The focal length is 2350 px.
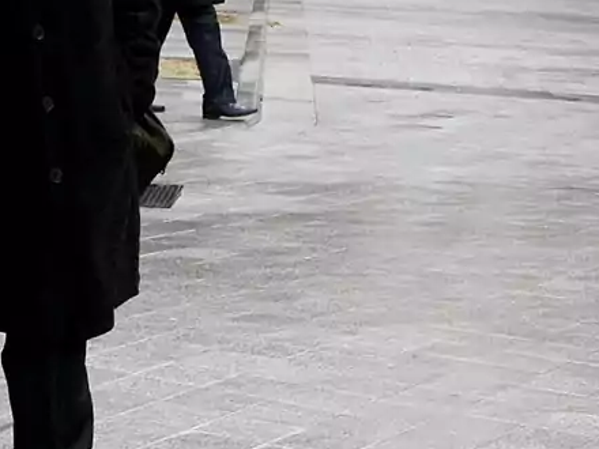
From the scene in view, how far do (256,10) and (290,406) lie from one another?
49.6 ft

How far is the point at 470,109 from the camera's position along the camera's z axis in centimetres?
1451

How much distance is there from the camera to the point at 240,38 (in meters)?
18.2

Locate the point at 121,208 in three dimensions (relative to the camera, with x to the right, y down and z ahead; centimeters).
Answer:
(-35, -3, 466)

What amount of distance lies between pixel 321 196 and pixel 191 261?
6.35 feet

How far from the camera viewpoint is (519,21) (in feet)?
75.1

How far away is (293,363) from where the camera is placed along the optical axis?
7035 millimetres

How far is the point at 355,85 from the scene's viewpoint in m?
15.7

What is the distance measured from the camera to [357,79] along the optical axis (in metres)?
16.1

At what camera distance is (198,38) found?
498 inches

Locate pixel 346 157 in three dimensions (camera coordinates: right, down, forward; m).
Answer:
(0.24, -0.34, 12.02)

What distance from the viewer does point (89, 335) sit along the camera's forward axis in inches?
183

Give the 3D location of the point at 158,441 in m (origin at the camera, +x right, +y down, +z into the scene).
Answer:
(-0.36, 0.56, 6.04)

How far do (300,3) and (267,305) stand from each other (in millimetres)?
15601

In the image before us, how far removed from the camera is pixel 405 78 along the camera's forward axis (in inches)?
644

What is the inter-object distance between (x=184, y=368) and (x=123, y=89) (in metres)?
2.30
